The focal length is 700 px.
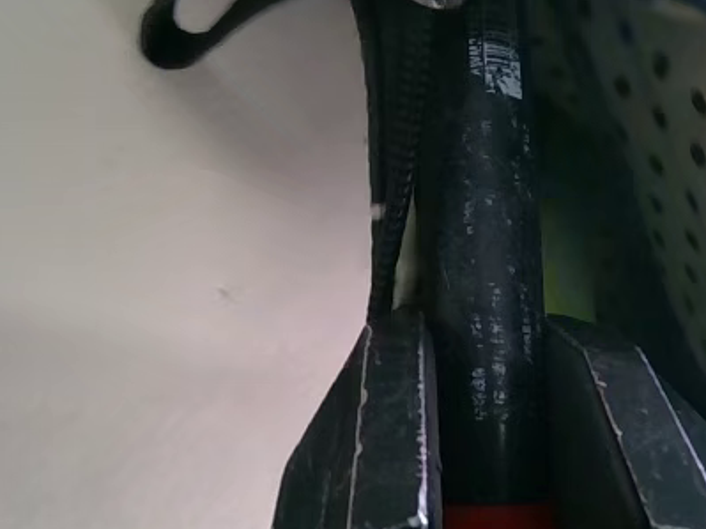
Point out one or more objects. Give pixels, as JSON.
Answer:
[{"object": "highlighter", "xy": [572, 246]}]

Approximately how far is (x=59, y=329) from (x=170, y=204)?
1.22 inches

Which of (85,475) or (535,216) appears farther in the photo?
(85,475)

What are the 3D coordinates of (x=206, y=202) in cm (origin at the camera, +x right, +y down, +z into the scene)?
(-3.0, -1.3, 14.6)

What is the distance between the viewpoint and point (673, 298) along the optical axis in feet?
0.328

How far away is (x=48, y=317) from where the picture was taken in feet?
0.426

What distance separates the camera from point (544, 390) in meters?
0.084

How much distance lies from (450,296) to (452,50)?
34 mm

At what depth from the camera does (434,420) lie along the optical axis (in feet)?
0.224

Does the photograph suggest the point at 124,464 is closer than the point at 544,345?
No

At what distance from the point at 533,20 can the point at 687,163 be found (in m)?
0.032

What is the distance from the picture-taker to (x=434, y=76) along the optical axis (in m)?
0.096

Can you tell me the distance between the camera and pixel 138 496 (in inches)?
5.65

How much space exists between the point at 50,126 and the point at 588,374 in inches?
3.97

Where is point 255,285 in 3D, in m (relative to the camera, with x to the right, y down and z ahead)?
(-0.021, 0.005, 0.154)

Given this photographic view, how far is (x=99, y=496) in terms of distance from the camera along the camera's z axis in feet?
0.455

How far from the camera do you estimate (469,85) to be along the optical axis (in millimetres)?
93
